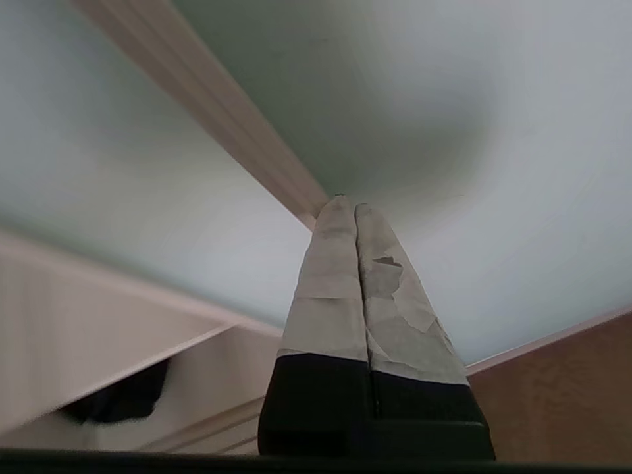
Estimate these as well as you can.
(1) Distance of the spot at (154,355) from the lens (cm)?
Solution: around 48.0 centimetres
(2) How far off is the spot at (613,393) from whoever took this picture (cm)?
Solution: around 79.9 centimetres
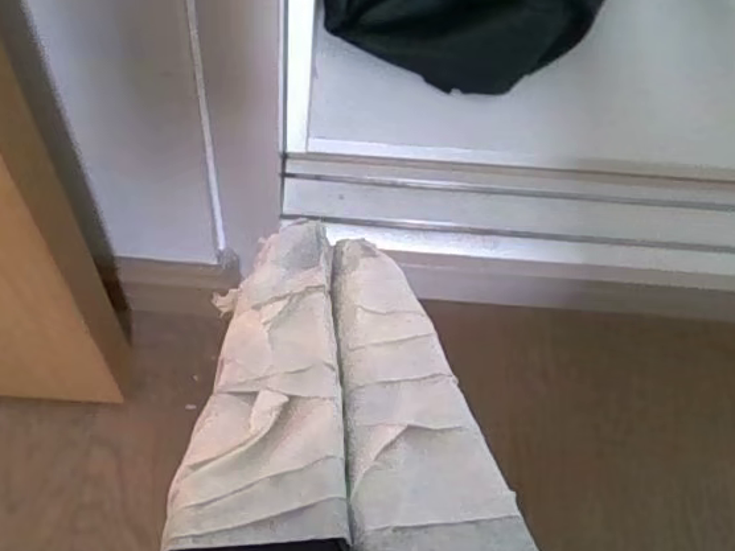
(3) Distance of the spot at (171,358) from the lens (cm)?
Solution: around 74.9 centimetres
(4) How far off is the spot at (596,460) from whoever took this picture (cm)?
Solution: around 75.6 centimetres
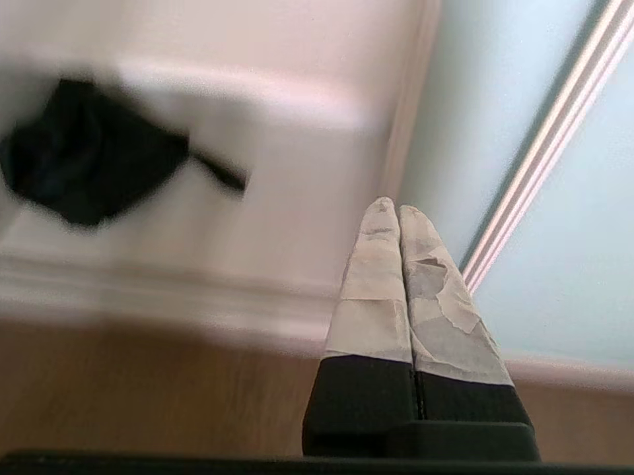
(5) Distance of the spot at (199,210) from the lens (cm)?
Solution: around 96.9 centimetres
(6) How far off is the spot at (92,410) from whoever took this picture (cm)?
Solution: around 79.6 centimetres
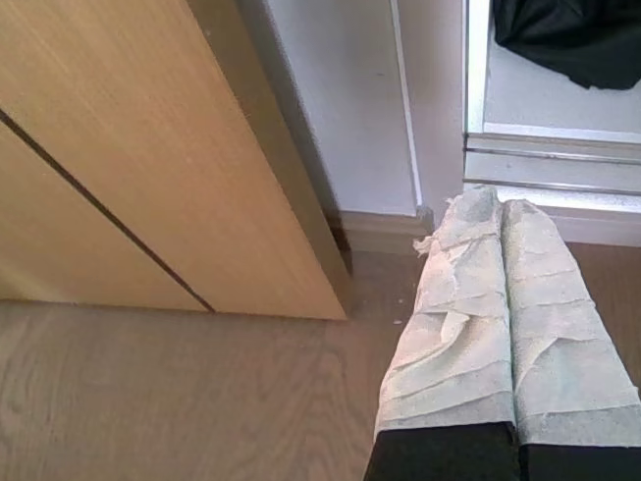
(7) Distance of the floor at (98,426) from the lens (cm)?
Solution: around 75.7 centimetres
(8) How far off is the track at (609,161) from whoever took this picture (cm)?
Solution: around 70.8 centimetres
